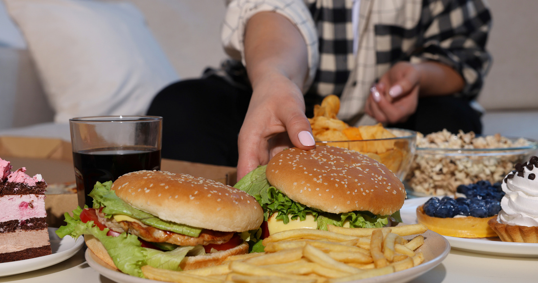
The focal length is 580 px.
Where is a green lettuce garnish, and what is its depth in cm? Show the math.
Location: (299, 210)
Opposite edges: (234, 186), (384, 224)
Apparent span = sqrt((384 - 234)^2 + (224 - 186)^2) = 155 px
Actual span: about 12.6 cm
Distance = focal length * actual span / apparent span = 580 * 12.6 / 155 = 47.1 cm
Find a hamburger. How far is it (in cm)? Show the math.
Location: (164, 222)
Opposite edges: (56, 232), (261, 220)
Apparent span = sqrt((261 - 56)^2 + (232 - 220)^2) = 205 px
Actual span: about 14.6 cm
Distance = focal length * actual span / apparent span = 580 * 14.6 / 205 = 41.3 cm
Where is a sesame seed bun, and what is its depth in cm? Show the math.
Location: (190, 200)
Opposite edges: (113, 183), (262, 216)
Apparent span = sqrt((262 - 113)^2 + (216 - 183)^2) = 153 px
Actual span: about 10.8 cm
Distance = focal length * actual span / apparent span = 580 * 10.8 / 153 = 40.9 cm
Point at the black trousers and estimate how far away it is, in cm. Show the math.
Location: (228, 105)
Opposite edges: (147, 113), (478, 116)
Apparent span = sqrt((478 - 147)^2 + (116 - 113)^2) = 331 px
Actual span: about 51.4 cm
Distance = focal length * actual span / apparent span = 580 * 51.4 / 331 = 90.1 cm
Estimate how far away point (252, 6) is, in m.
0.800
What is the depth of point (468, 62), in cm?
99.6
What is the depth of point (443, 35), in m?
1.019
